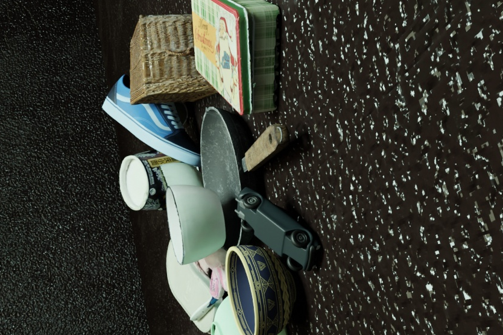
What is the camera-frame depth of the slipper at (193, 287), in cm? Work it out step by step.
Opposite edges: (169, 241), (209, 332)
Real span across the line of sight ≈ 18.5 cm
Span in the image = √((209 − 169)² + (332 − 241)²) = 99 px
Focal length ≈ 550 px
Distance = focal length × real span ÷ span in the image = 550 × 18.5 ÷ 99 = 102.8 cm
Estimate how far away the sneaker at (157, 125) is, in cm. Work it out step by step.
Opposite edges: (105, 97), (200, 157)
Real span across the line of sight ≈ 19.9 cm
Span in the image = √((200 − 105)² + (157 − 97)²) = 112 px
Distance = focal length × real span ÷ span in the image = 550 × 19.9 ÷ 112 = 97.7 cm
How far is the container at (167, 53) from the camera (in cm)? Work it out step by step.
Opposite edges: (173, 14), (173, 102)
Real span across the line of sight ≈ 13.7 cm
Span in the image = 102 − 14 = 88 px
Distance = focal length × real span ÷ span in the image = 550 × 13.7 ÷ 88 = 85.6 cm
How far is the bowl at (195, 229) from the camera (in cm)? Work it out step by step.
Opposite edges: (188, 185), (188, 264)
Real span across the line of sight ≈ 11.2 cm
Span in the image = 264 − 185 = 79 px
Distance = focal length × real span ÷ span in the image = 550 × 11.2 ÷ 79 = 78.0 cm
